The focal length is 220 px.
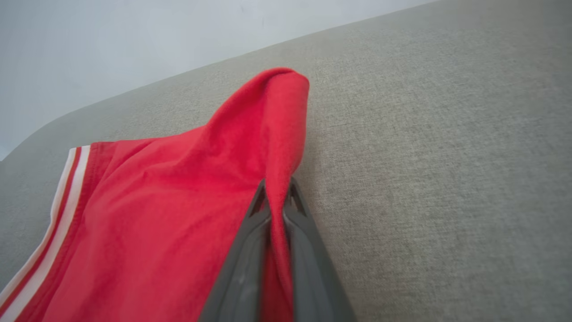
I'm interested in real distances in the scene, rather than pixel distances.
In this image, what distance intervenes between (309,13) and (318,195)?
0.45m

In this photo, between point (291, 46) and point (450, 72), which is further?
point (291, 46)

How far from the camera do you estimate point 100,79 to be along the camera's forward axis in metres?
0.58

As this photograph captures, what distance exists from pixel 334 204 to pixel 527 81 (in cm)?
16.6

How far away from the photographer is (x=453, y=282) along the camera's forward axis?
9.3 cm

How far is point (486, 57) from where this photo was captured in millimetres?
171

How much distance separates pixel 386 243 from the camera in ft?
0.36

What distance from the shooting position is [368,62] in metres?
0.21

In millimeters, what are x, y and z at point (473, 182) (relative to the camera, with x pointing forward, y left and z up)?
(115, -102, -13)

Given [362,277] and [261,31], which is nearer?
[362,277]

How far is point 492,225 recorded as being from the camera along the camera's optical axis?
4.00 inches

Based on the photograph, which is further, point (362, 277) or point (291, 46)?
point (291, 46)

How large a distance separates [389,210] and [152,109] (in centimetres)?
27.7

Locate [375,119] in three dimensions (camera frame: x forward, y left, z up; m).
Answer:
(0.157, -0.065, 0.029)

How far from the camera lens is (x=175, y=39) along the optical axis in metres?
0.49

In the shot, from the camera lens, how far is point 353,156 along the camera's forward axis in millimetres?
143

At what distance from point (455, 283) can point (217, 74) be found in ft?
0.99
